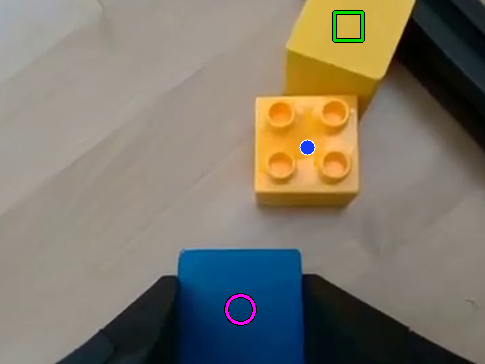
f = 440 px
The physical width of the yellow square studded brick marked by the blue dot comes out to 3 cm.
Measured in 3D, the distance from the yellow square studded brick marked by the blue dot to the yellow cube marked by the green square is 4 cm.
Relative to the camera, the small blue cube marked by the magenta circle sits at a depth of 10 cm.
